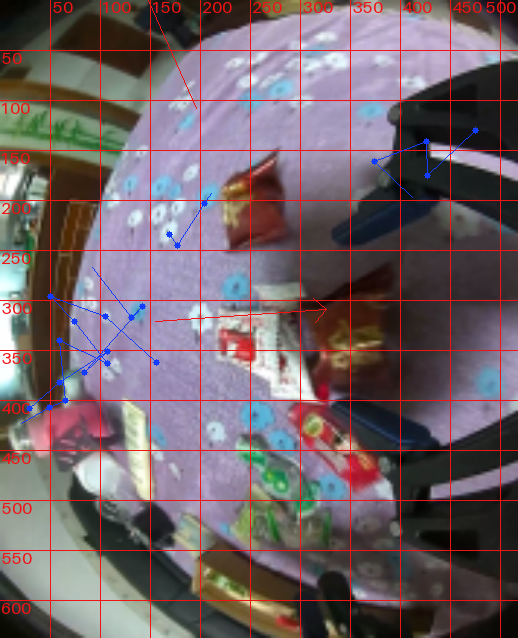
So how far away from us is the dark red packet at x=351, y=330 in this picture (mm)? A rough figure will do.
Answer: 98 millimeters.
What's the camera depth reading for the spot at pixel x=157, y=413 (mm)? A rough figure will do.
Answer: 217 millimeters.
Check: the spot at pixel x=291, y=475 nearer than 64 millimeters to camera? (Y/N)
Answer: N.
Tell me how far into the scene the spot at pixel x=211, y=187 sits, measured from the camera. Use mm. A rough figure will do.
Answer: 172 millimeters.
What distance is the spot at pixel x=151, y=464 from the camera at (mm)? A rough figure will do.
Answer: 237 millimeters.
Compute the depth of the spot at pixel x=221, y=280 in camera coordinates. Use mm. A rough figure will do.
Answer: 169 millimeters.
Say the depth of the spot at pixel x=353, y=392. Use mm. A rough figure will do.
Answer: 125 millimeters.
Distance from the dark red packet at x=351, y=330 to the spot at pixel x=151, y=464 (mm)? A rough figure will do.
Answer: 282 millimeters.
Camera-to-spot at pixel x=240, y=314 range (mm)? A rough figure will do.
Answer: 141 millimeters.
